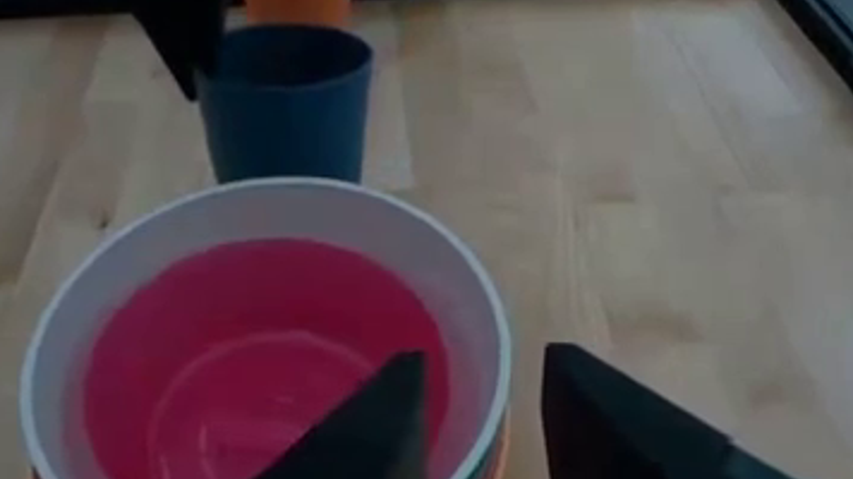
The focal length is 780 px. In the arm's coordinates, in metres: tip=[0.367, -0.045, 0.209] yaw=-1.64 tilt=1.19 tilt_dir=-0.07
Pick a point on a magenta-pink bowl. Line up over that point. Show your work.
Magenta-pink bowl: at (259, 374)
Spot straight below the gripper: below the image
Offset right in the image ≈ -0.069 m
Offset up in the image ≈ 0.125 m
Image right, in the arm's axes = (cos(yaw), sin(yaw)) = (cos(-1.64), sin(-1.64)) = (-0.069, -0.998)
Image up, in the arm's axes = (-sin(yaw), cos(yaw)) = (0.998, -0.069)
Move = offset right × image right + offset up × image up = -0.069 × (-0.069, -0.998) + 0.125 × (0.998, -0.069) = (0.130, 0.060) m
Target = tip + move = (0.367, -0.045) + (0.130, 0.060) = (0.497, 0.015) m
Length of the move = √(0.130² + 0.060²) = 0.143 m
Lined up already (within 0.02 m)? 0.143 ≥ 0.02, so no
